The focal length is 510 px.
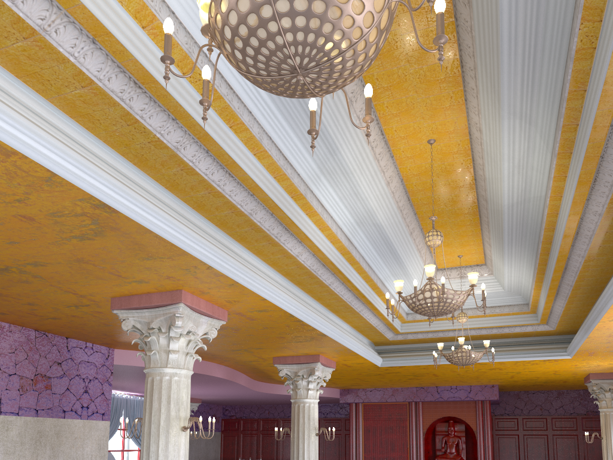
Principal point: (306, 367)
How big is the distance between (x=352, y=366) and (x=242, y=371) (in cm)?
283

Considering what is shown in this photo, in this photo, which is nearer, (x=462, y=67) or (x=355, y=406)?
(x=462, y=67)

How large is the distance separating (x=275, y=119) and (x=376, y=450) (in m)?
13.5

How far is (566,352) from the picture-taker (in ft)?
34.4

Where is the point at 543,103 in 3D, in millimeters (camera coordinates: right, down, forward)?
(2028, -2255, 4381)

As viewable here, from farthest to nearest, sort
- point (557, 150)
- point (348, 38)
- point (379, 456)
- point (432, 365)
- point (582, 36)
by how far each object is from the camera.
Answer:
point (379, 456) > point (432, 365) > point (557, 150) > point (582, 36) > point (348, 38)

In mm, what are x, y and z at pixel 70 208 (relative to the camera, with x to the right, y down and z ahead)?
(-1796, -1213, 3908)

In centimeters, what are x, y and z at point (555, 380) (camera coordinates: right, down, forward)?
(699, 36, 1436)

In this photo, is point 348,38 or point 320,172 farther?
point 320,172

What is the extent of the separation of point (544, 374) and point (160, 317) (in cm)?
1050

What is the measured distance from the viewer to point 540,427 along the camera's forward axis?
16922 millimetres

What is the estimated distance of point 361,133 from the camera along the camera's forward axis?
541 cm

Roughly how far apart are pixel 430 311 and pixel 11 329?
20.7ft

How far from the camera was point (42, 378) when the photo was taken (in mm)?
8356

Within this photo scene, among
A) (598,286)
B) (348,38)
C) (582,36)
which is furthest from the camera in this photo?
(598,286)

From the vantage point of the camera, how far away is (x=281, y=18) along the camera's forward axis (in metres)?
1.74

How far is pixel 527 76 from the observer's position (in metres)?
4.15

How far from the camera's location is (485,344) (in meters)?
9.13

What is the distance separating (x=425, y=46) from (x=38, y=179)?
11.2ft

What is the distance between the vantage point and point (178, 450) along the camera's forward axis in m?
6.21

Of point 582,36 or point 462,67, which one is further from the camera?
point 462,67

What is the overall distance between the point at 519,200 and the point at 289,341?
4.33 m

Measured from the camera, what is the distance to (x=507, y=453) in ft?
56.4
